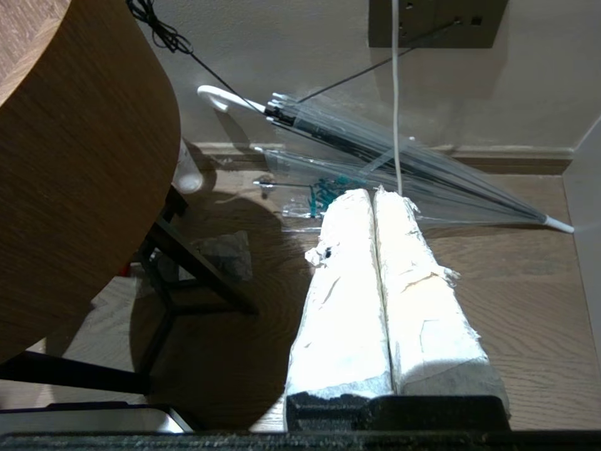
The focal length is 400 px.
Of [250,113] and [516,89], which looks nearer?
[516,89]

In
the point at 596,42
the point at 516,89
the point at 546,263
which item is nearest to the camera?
the point at 596,42

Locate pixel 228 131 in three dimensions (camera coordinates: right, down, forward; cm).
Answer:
(-13.9, -18.5, 80.8)

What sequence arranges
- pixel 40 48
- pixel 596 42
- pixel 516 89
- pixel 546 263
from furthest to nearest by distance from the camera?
pixel 546 263
pixel 516 89
pixel 596 42
pixel 40 48

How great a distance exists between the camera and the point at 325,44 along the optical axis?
0.582m

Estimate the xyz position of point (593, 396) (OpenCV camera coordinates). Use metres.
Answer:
(0.493, 0.287, 0.625)

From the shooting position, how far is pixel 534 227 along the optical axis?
736 mm

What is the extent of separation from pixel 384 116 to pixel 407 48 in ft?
0.500

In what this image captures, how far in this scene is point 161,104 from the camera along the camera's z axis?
0.361 meters

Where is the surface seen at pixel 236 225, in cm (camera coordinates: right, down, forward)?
(-12.8, 0.0, 83.4)

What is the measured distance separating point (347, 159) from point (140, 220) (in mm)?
467

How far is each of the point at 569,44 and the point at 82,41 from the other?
1.913 ft

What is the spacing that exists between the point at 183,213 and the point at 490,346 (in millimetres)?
650

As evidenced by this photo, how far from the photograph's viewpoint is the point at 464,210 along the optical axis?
0.732 m

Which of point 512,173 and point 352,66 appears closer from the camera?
point 352,66

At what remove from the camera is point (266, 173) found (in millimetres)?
868

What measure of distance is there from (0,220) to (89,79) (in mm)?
98

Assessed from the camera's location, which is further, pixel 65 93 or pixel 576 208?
pixel 576 208

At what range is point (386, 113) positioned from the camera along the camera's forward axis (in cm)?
69.5

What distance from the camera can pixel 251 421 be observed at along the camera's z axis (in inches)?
27.80

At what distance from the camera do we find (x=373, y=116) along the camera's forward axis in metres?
0.710

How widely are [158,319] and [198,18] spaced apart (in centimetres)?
53.0

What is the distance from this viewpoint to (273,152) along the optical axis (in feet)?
2.556
